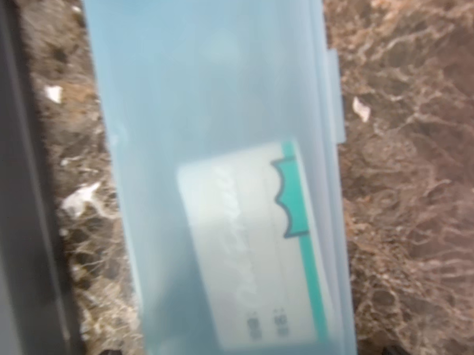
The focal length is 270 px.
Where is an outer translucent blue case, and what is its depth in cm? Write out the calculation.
Pixel: (216, 64)
Edge pixels: (124, 223), (340, 189)
Apparent size = sqrt((340 - 124)^2 + (223 - 189)^2) = 219 px
True size: about 8.6 cm
Distance from the camera = focal length * true size / apparent size = 270 * 8.6 / 219 = 10.6 cm
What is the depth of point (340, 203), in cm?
9.6
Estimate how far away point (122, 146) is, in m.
0.107
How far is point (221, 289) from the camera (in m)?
0.104
